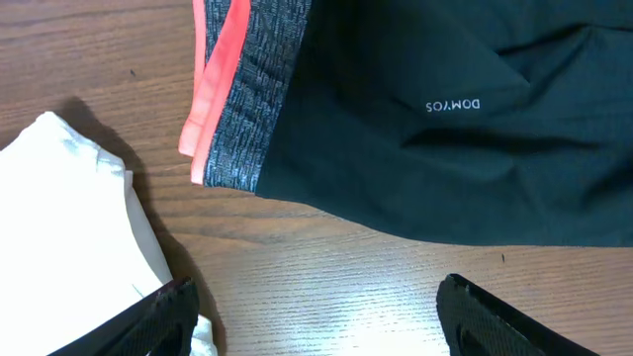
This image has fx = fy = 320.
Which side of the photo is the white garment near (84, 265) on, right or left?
Left.
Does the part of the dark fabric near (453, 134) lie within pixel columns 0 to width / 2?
No.
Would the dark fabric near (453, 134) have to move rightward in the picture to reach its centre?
No.
